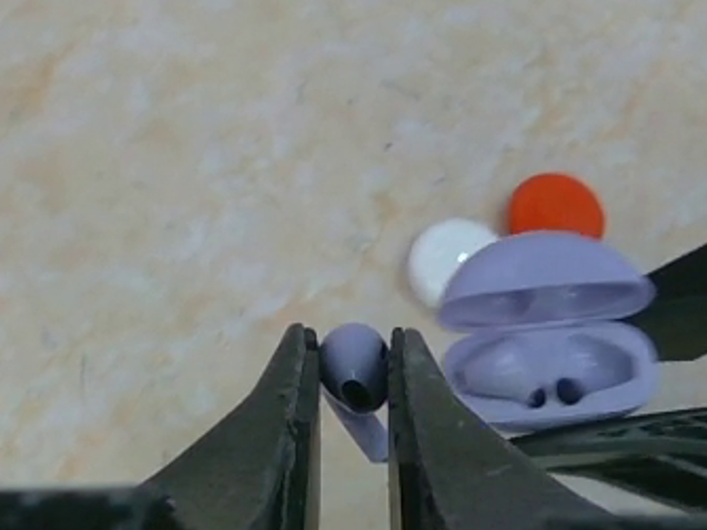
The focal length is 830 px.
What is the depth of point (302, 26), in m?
0.48
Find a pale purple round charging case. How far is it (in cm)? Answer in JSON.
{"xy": [539, 296], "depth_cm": 17.9}
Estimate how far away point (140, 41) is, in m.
0.47
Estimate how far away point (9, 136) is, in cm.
43.3
